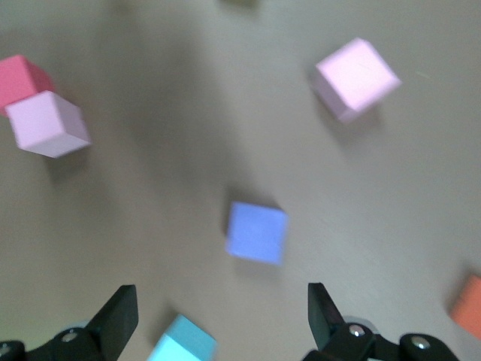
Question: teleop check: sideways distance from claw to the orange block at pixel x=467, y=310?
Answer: 282mm right

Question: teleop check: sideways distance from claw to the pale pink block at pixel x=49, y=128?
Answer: 234mm left

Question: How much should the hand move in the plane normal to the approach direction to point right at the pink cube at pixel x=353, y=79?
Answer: 138mm right / 155mm up

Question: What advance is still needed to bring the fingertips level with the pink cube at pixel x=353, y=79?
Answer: approximately 179mm

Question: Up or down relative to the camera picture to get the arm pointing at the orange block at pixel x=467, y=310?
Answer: down

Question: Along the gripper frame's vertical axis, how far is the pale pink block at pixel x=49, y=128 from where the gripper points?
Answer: 104mm up

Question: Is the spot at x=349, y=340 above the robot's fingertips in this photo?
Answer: no

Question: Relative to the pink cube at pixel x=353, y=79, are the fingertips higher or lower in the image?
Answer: lower

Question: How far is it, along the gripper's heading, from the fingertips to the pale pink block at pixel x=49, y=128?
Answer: approximately 220mm

